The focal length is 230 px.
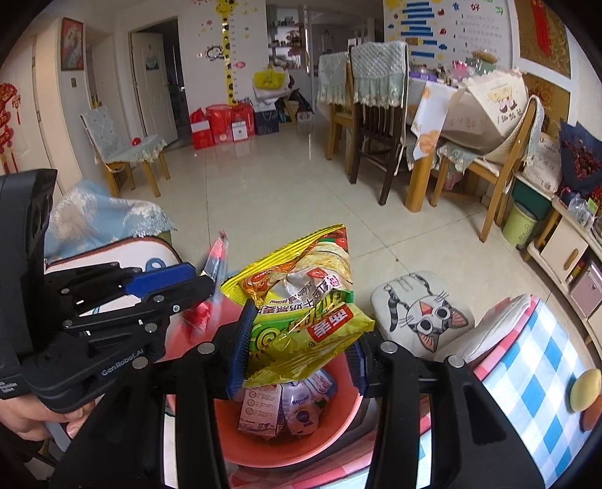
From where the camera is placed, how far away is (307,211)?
129.4 cm

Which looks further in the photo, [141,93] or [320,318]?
[141,93]

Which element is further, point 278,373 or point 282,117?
point 282,117

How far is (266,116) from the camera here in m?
2.520

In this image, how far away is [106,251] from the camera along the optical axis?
495mm

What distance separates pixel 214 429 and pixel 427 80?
51.48 inches

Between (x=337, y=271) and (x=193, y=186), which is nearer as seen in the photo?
(x=337, y=271)

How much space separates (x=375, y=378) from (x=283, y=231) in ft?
3.675

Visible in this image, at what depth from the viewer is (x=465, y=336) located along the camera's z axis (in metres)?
0.279

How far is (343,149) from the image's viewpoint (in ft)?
6.452

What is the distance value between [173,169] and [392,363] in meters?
2.442

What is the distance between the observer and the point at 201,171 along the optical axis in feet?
6.111

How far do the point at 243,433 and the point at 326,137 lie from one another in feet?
8.704

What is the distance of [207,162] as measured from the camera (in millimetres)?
2039

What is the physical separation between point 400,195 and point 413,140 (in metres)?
0.471

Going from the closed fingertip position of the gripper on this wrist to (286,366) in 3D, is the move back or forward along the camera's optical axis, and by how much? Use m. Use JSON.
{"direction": "back", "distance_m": 0.050}

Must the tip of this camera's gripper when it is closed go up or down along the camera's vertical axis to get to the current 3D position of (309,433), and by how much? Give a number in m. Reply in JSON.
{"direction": "down", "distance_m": 0.250}

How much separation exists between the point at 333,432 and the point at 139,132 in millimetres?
3329

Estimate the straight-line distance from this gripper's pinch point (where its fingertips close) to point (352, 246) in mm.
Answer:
976

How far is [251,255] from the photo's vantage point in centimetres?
104.7

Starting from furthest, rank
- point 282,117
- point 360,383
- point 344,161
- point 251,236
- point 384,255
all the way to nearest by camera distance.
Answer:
point 282,117 → point 344,161 → point 251,236 → point 384,255 → point 360,383

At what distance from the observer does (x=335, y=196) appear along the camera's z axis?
55.65 inches

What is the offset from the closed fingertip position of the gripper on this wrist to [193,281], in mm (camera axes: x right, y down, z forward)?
(-73, -11, 18)

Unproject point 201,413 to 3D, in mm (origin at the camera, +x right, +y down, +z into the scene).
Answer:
(-25, 44, 45)

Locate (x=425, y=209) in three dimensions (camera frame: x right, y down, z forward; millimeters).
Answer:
(802, -226, 1280)

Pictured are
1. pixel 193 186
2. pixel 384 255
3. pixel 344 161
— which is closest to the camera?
pixel 384 255

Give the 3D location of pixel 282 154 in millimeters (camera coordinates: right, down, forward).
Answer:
(-143, -851, 2033)
